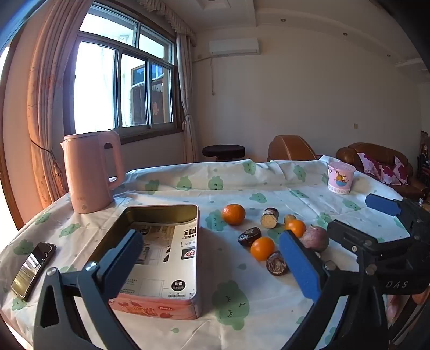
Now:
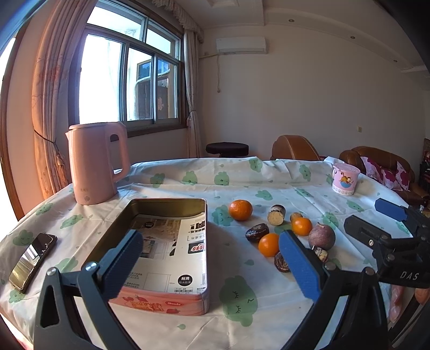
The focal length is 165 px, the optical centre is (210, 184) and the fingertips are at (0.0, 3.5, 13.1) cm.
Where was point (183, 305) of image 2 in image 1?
[175, 310]
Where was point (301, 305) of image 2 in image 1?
[294, 309]
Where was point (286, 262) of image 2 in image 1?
[279, 265]
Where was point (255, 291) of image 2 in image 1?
[247, 295]
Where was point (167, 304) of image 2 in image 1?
[160, 308]
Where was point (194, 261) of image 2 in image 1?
[187, 266]
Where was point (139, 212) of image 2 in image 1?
[135, 219]
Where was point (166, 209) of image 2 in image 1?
[160, 215]
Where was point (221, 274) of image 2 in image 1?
[213, 279]
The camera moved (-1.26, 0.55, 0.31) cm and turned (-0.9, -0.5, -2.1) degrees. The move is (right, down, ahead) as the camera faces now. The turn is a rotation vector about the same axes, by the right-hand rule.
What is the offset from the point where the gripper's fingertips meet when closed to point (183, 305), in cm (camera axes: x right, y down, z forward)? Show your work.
Match in image 1: (175, 310)
Lens distortion: too large to triangulate
Estimated depth: about 12.6 cm
Right of the camera: about -2.5 cm
Down from the camera: about 11.7 cm
Offset = (right, down, depth) - fingertips = (-2.5, 11.7, 12.6) - (0.0, 3.5, 13.1) = (-2.5, 8.2, -0.5) cm
Is that point where the fingertips would close? no
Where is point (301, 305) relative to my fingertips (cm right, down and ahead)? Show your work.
Match in image 1: (294, 309)
Lens distortion: too large to triangulate
Estimated depth: about 13.1 cm
Right of the camera: about 10.7 cm
Down from the camera: about 14.2 cm
Offset = (right, down, depth) - fingertips = (10.7, 14.2, 13.1) - (0.0, 3.5, 13.1) = (10.7, 10.7, 0.0) cm
Is that point where the fingertips would close? no
